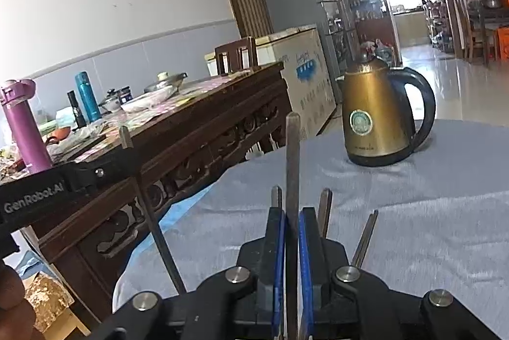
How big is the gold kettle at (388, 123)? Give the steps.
Actual span: about 19.7 cm
Edge pixels: (387, 164), (390, 69)
Span in pixels = sqrt((390 - 387)^2 + (164 - 69)^2) = 95 px
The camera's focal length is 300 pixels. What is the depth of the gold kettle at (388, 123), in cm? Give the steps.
Distance from the camera = focal length * actual span / span in pixels = 300 * 19.7 / 95 = 62.2 cm
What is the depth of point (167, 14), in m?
1.937
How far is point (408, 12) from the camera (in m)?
4.516
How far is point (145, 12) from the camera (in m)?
1.751
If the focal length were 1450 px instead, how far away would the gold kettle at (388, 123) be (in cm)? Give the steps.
Distance from the camera = focal length * actual span / span in pixels = 1450 * 19.7 / 95 = 300.7 cm
